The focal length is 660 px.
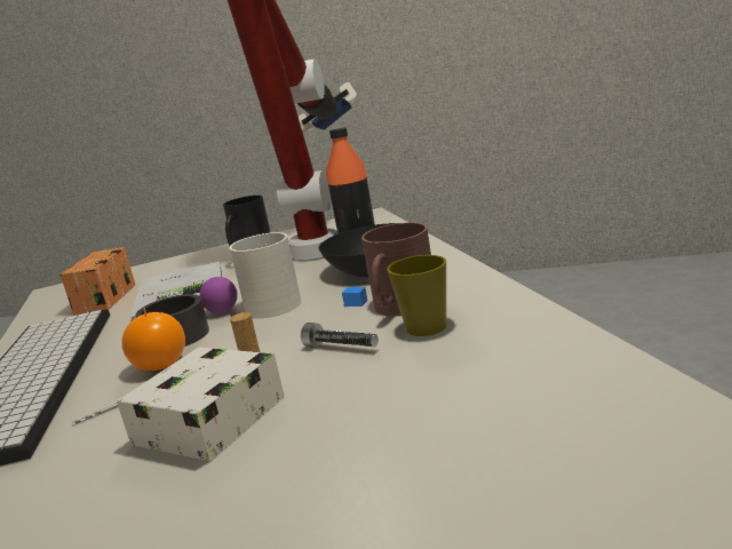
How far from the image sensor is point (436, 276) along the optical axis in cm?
78.3

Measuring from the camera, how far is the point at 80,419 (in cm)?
76.1

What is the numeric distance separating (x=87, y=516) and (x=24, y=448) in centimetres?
15.9

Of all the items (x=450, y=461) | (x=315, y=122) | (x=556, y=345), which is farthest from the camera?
(x=315, y=122)

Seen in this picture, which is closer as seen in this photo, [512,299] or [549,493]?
[549,493]

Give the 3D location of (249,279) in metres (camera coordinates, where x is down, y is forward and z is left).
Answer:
(0.007, 0.951, 0.166)

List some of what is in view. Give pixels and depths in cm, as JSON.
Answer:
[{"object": "keyboard", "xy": [41, 379], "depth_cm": 84.9}, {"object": "box", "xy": [98, 280], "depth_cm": 111.7}, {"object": "bolt", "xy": [318, 336], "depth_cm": 82.3}, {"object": "block", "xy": [355, 296], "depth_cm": 94.2}]

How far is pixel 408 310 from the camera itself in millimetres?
802

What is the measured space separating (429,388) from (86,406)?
41.2cm

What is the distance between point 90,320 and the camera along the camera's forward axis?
1.041m

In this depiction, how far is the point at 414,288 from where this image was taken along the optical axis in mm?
784

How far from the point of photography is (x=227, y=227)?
47.63 inches

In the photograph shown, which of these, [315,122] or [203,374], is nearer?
[203,374]

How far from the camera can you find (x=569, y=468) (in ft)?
1.733

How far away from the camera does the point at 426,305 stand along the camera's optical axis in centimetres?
79.3

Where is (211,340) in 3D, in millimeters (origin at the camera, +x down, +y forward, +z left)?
(91, 922, 215)

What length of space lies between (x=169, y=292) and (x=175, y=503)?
59.6 cm

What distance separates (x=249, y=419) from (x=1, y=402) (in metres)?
0.346
